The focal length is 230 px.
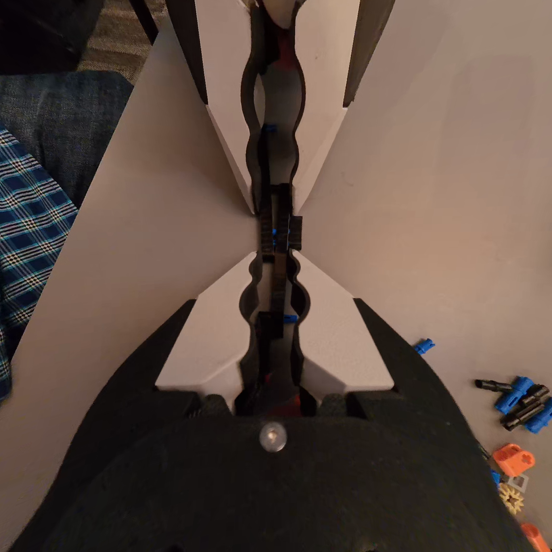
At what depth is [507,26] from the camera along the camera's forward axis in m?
0.179

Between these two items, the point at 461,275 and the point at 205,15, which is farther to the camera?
the point at 461,275

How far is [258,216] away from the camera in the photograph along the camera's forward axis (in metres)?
0.163

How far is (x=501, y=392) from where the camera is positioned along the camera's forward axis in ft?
0.422

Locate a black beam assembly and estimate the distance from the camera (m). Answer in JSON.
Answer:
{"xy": [279, 283], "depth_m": 0.149}

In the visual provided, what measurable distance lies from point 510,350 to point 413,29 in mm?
247

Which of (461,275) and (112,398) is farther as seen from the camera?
(461,275)

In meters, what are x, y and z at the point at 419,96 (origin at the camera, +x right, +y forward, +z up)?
(0.107, 0.173, 0.134)

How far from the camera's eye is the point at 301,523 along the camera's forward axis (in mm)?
39

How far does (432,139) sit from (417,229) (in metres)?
0.070

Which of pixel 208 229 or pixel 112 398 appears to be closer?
pixel 112 398

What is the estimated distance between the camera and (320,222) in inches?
6.26

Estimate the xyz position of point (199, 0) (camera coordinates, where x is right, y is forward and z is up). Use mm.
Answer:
(-32, 96, 115)

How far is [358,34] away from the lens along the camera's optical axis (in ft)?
0.309

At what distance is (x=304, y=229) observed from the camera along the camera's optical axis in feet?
0.522

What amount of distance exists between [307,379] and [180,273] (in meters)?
0.119

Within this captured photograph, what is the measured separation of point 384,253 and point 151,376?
144 mm

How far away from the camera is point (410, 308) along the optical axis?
14.4cm

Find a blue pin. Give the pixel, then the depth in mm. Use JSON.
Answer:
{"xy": [289, 318], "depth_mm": 145}
